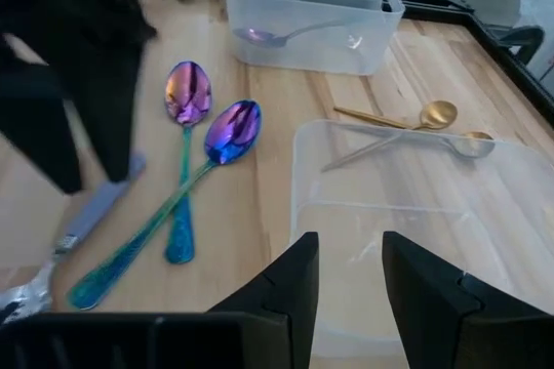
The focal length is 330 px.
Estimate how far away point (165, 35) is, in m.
0.395
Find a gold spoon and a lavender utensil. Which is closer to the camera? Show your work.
Gold spoon: at (439, 113), depth ≈ 37.3 cm
Lavender utensil: at (234, 131), depth ≈ 28.5 cm
Depths: 28.5 < 37.3
Closer to the camera: lavender utensil
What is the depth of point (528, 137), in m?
0.408
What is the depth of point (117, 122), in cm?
16.0
